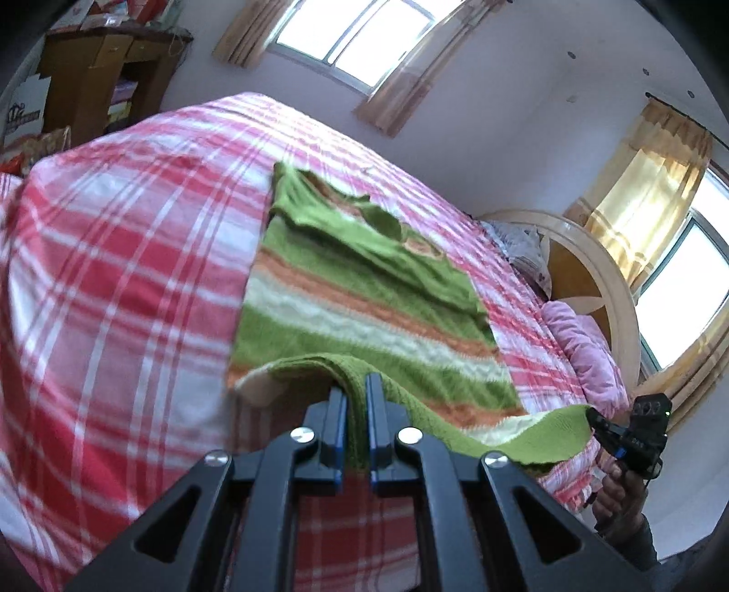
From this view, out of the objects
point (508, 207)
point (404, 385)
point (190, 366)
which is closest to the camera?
point (190, 366)

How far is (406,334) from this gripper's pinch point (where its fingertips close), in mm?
179

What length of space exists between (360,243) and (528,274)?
1344 millimetres

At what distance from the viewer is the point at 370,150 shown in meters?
1.271

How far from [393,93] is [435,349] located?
2.145 metres

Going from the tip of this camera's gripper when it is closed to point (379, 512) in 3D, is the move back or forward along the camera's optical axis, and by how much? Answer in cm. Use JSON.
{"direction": "forward", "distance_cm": 3.2}

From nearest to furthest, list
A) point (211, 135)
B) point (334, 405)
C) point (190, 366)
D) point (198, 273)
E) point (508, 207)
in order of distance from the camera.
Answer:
point (334, 405)
point (190, 366)
point (198, 273)
point (211, 135)
point (508, 207)

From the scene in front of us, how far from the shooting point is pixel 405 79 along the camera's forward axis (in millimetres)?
1543

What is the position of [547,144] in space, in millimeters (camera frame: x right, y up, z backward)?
(1608, 1392, -1608)

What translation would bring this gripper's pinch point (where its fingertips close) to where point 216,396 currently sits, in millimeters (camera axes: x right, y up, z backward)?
(-85, -18, -20)

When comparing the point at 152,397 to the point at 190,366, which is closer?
the point at 152,397

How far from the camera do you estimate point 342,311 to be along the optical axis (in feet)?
0.864

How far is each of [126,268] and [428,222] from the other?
0.790m

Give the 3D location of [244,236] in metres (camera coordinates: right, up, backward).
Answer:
(-0.108, 0.072, -0.251)

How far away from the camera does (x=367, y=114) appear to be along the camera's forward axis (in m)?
1.755

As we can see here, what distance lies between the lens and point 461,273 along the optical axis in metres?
0.567

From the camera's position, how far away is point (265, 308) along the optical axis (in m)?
0.208

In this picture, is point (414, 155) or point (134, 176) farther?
point (414, 155)

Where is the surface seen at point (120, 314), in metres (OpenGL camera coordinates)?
(-0.152, -0.003, -0.132)

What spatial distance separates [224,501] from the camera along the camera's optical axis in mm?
52

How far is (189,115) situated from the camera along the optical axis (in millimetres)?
393

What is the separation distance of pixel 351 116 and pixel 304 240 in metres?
2.092

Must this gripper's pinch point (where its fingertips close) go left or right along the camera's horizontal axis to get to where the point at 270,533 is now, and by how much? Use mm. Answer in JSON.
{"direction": "left", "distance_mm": 17}

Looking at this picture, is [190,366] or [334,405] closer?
[334,405]

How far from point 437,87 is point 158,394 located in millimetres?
2520

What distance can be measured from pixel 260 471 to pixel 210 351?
124 millimetres

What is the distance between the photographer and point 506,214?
6.080 feet
